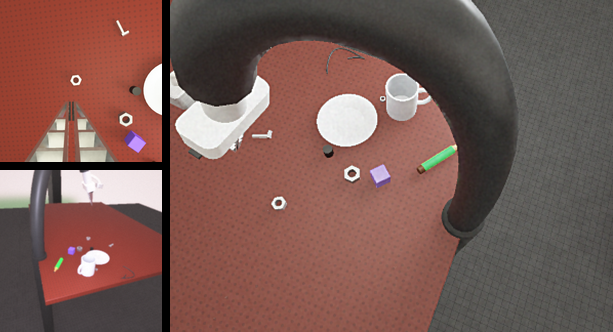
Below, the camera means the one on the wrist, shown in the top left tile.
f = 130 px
[request] Please check if the fingers are aligned to the nut at (76, 83) within 3.5 cm. Return JSON.
[reply] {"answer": false}
[request] Relative to my fingertips, how far to the side is the cube at (135, 141) (cm)? Return JSON. Use signs: + is right.
[reply] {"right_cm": 15.9}
[request] up or down in the cam view to aim at the cube at (135, 141)
Return JSON.
[reply] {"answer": "down"}
[request] From the tips of the fingers, how far forward along the approach axis is the nut at (76, 83) (cm)? Return JSON.
[reply] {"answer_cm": 22.9}
[request] In this picture, how far from the camera is the cap at (135, 90) (cm)? Return JSON.
[reply] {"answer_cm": 33.0}
